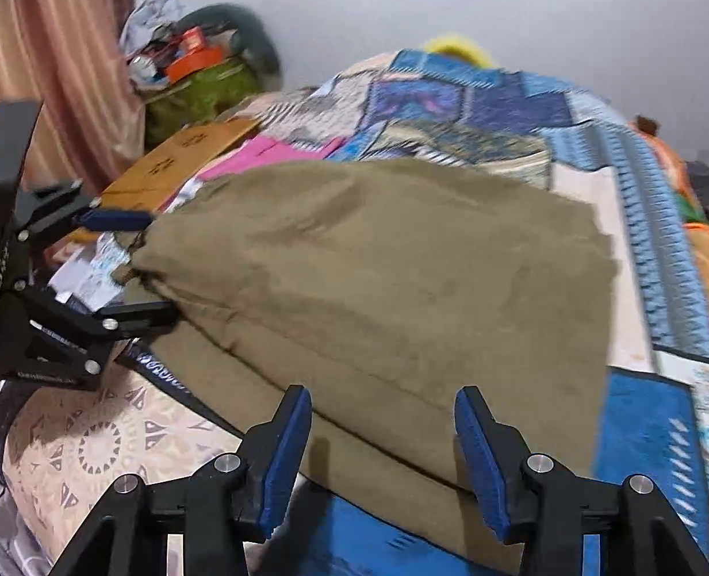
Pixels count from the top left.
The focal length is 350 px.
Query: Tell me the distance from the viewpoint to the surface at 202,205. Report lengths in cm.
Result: 24.8
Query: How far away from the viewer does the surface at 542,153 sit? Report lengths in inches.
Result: 15.4
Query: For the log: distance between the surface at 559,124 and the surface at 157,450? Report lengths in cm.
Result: 63.3
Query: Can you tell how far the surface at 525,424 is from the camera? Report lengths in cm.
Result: 15.1
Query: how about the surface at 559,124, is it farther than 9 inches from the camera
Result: yes
